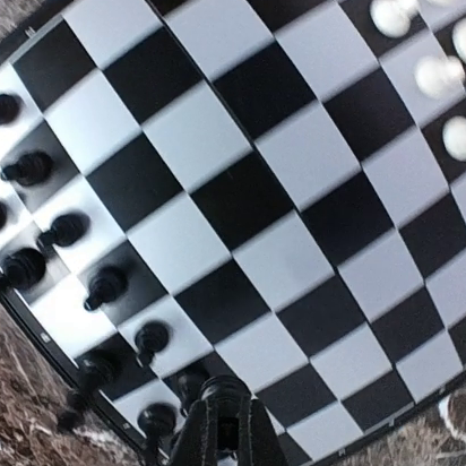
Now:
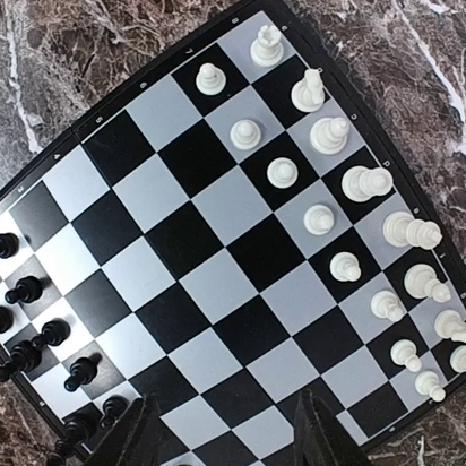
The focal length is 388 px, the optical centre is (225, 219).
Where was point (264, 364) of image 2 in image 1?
[359, 266]
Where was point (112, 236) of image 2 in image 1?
[162, 88]
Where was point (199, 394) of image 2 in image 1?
[272, 310]
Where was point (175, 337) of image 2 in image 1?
[246, 229]
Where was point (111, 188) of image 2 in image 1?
[164, 23]
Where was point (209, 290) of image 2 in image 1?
[296, 160]
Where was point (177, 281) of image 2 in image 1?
[253, 147]
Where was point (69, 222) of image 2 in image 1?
[100, 70]
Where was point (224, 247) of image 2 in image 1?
[318, 100]
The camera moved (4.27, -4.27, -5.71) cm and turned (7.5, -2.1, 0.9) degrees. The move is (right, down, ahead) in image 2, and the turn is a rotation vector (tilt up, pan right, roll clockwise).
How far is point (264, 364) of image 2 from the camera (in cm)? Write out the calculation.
In image 1: (359, 266)
Lens distortion: too large to triangulate
Depth by eye ≈ 21.1 cm
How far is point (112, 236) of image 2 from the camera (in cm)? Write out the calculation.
In image 1: (162, 88)
Lens distortion: too large to triangulate
Depth by eye ≈ 21.0 cm
